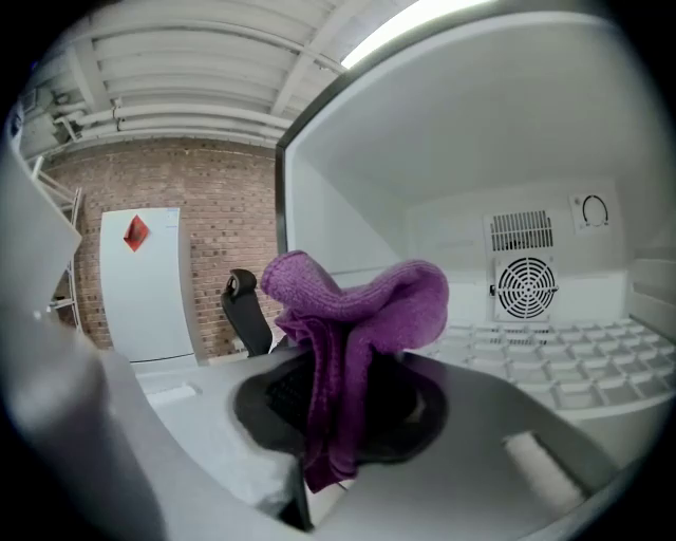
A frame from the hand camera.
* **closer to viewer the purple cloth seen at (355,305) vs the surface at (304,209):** purple cloth seen at (355,305)
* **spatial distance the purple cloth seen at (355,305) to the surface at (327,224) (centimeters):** 8
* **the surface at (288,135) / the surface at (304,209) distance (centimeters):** 7
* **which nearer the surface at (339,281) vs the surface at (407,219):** surface at (339,281)
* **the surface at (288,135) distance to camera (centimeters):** 11
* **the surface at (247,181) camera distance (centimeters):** 134
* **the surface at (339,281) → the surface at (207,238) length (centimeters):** 156
